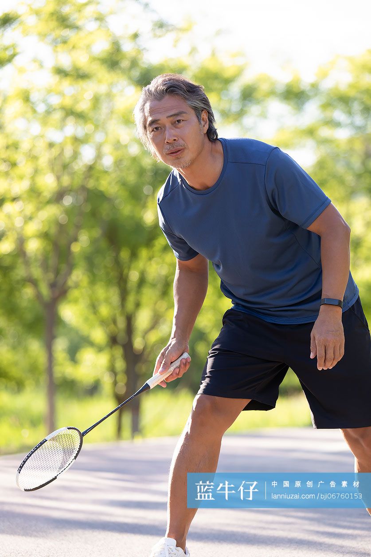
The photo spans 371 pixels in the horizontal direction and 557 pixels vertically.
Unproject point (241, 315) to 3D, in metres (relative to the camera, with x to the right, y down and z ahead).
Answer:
(0.25, 0.16, 6.44)

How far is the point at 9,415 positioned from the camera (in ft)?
136

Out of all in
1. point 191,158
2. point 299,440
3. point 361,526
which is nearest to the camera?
point 191,158

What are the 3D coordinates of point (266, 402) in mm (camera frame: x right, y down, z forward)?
(348, 532, 6293)

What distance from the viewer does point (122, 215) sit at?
2802 cm

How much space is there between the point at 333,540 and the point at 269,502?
1.86m

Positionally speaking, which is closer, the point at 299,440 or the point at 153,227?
the point at 299,440

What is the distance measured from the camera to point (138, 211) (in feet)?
93.8

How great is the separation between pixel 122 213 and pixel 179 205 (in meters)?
21.7

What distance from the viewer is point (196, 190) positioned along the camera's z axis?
6.16m

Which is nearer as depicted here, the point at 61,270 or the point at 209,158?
the point at 209,158

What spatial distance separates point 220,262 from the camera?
20.3ft

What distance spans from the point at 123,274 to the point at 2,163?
8.58 m

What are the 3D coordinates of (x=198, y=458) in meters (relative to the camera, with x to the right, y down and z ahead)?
(0.05, 0.72, 5.86)

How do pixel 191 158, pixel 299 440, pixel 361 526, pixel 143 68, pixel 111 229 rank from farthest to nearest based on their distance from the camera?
pixel 111 229, pixel 143 68, pixel 299 440, pixel 361 526, pixel 191 158

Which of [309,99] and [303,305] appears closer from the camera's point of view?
[303,305]

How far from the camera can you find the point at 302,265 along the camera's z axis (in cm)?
617

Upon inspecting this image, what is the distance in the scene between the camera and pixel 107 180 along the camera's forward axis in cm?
2639

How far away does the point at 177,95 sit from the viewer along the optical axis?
20.2 feet

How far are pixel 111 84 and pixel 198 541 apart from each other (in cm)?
1646

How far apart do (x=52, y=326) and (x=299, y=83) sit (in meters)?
8.89

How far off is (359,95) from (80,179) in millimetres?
8091

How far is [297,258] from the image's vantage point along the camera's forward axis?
619 centimetres
